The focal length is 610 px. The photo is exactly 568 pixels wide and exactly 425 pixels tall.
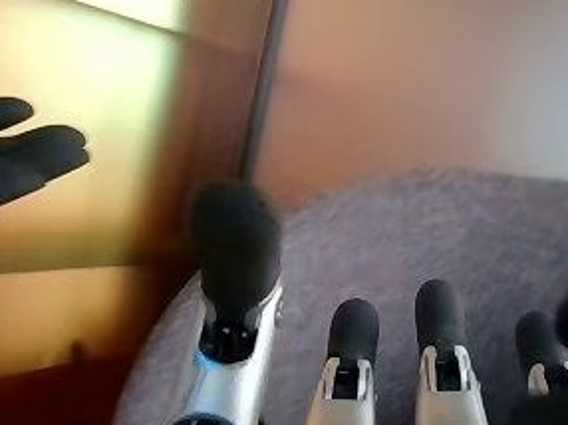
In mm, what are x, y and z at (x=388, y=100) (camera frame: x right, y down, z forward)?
(195, -215, 1121)

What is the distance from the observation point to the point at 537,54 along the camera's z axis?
924 millimetres

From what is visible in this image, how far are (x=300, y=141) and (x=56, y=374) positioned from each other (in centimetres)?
61.0

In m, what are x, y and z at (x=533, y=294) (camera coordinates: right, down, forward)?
(0.331, 0.111, 0.776)

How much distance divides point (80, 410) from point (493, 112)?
93.1cm

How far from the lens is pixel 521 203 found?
82.4 cm

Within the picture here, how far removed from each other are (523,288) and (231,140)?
28.91 inches

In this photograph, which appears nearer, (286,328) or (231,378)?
(231,378)

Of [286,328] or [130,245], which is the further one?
[130,245]

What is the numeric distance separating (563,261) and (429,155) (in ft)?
1.161

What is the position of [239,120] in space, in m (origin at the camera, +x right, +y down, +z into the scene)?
(-0.093, -0.201, 1.318)

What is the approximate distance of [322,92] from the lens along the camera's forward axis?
1.222 meters

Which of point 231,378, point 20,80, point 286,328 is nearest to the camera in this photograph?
point 231,378

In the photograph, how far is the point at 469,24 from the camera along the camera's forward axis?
100.4 centimetres

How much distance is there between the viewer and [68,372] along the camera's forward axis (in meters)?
1.205

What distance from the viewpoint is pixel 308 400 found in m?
0.713

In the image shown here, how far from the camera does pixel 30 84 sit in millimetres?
1026

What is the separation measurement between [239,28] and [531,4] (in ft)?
1.945

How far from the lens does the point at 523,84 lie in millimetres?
941

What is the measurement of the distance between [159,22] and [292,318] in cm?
67.8

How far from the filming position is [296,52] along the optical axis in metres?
1.261

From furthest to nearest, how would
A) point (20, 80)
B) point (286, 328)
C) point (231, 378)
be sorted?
point (20, 80), point (286, 328), point (231, 378)
